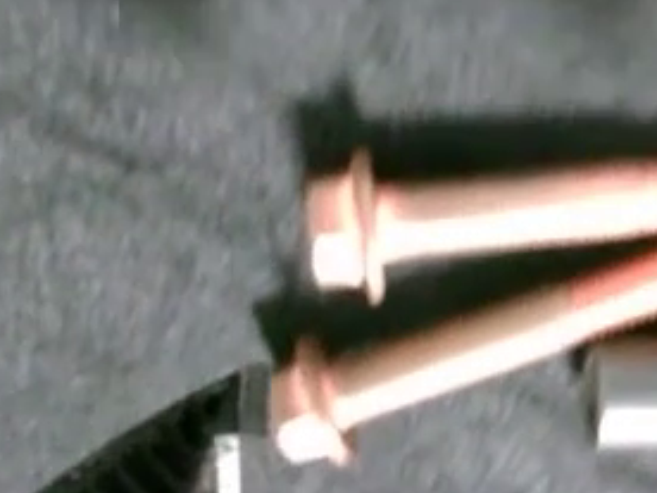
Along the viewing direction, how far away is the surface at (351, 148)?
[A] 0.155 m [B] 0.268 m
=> A
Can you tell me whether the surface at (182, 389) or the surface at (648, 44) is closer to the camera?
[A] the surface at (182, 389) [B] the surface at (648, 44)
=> B
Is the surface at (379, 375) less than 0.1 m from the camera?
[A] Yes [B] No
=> B
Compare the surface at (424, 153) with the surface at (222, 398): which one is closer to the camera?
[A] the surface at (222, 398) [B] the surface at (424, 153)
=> A
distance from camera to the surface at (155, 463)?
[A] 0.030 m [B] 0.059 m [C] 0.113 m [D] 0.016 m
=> C
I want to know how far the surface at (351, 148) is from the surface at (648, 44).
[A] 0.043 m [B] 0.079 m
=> A
